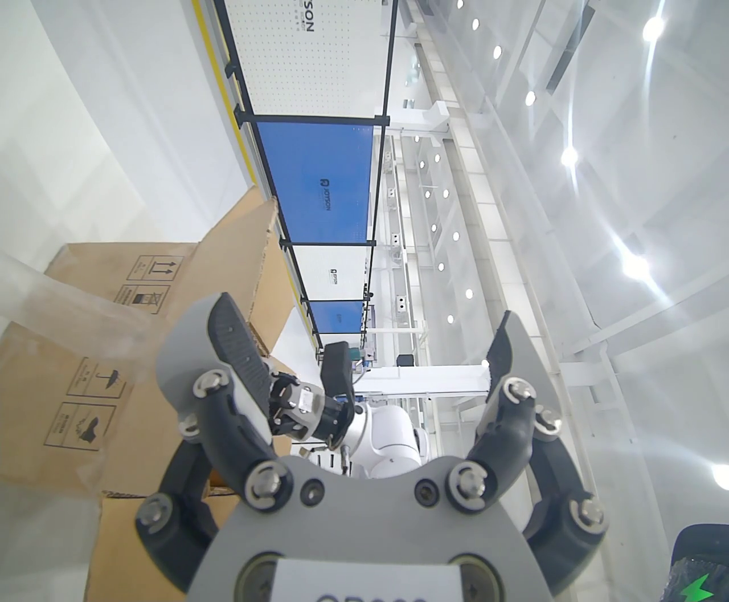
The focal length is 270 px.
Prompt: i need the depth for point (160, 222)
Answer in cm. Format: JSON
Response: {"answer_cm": 125.8}

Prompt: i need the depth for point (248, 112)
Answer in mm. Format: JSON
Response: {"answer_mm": 2052}

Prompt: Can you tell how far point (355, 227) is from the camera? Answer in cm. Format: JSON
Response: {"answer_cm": 315.4}

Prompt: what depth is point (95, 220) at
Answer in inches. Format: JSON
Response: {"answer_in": 12.7}

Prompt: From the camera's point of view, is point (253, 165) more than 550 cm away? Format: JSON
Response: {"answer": false}

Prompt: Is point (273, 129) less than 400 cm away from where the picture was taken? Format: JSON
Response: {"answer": true}

